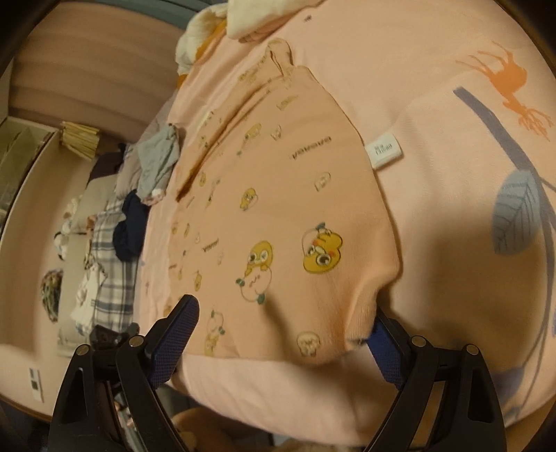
Which of the point at column 302, row 185 or the point at column 186, row 372 is the shorter distance from the camera?

The point at column 302, row 185.

Tell me how far into the scene the point at column 344, row 145 sits, measured from the camera. [millimetres] A rough figure will do.

126 millimeters.

Tell which is farther away: the point at column 232, row 381 or the point at column 311, row 373.

The point at column 232, row 381.

